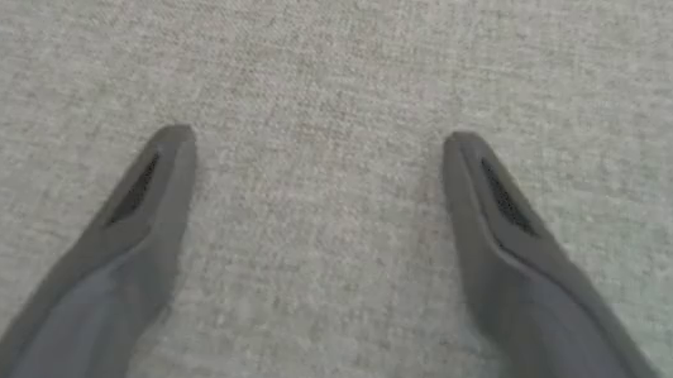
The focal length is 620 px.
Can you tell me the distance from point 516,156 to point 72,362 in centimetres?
7.2

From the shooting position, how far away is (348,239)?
96mm

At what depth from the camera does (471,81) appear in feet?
0.372

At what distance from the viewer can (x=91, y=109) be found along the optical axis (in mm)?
107

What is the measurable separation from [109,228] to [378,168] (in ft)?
0.140

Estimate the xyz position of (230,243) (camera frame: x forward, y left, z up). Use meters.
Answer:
(0.095, 0.016, -0.008)

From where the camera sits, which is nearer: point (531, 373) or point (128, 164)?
point (531, 373)

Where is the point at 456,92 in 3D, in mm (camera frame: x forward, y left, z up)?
(112, -22, 17)

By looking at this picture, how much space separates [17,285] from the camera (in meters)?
0.090

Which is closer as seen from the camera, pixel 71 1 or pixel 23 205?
pixel 23 205

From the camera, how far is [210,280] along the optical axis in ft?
0.301

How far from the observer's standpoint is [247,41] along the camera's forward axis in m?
0.117

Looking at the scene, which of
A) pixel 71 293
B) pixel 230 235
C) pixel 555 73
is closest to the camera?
pixel 71 293

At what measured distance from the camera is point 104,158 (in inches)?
3.99

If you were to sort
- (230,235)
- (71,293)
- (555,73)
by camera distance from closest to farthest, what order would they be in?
(71,293)
(230,235)
(555,73)

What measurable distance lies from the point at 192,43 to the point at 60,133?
0.030m

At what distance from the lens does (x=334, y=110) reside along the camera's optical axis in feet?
0.356

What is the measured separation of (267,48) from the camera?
0.381ft

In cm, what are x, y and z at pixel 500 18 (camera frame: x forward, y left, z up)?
(12.3, -3.3, 3.4)

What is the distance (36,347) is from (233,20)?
0.237ft

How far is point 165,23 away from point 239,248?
0.051 metres

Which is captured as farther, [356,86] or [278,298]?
[356,86]

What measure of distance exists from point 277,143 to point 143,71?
0.030m
